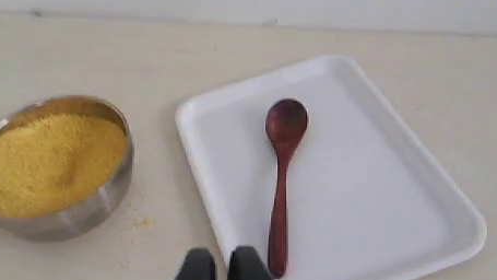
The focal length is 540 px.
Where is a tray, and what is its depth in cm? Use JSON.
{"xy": [381, 219], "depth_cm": 43.8}
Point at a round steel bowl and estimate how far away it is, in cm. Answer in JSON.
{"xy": [70, 222], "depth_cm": 42.0}
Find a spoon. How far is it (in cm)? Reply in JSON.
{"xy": [286, 118], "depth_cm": 51.0}
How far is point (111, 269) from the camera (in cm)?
44.4
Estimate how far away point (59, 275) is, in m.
0.45
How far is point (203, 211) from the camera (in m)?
0.47
